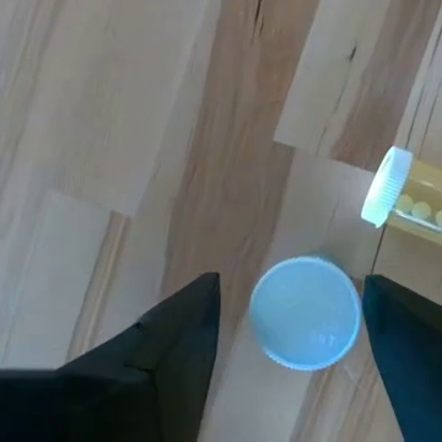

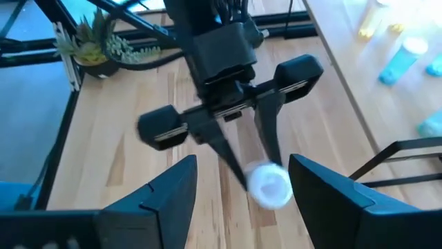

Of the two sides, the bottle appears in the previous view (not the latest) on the right.
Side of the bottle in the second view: right.
